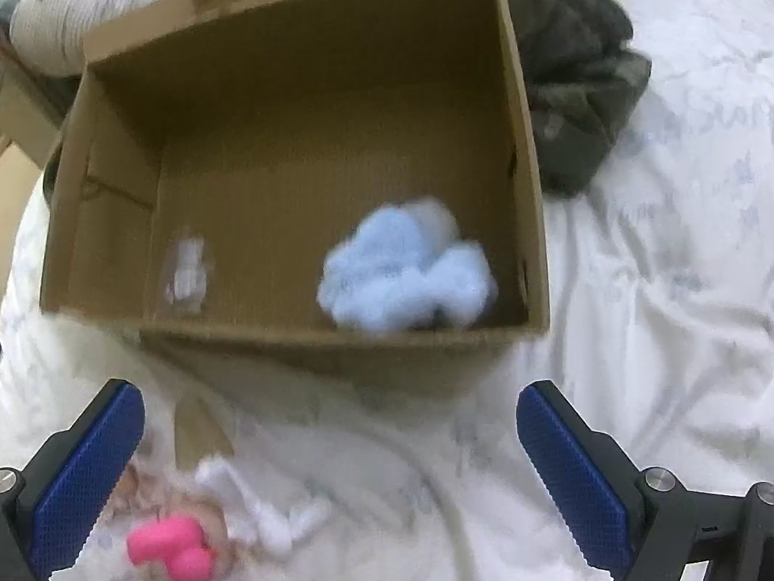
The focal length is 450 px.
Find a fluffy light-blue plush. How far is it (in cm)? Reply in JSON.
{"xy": [404, 273], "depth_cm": 19.8}
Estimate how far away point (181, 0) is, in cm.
38.5
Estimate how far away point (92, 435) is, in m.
0.082
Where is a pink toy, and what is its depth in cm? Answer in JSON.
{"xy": [172, 541], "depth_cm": 19.8}
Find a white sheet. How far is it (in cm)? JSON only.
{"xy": [673, 349], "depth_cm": 20.2}
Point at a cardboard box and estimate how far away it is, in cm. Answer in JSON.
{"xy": [253, 111], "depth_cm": 34.2}
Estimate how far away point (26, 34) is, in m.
0.451
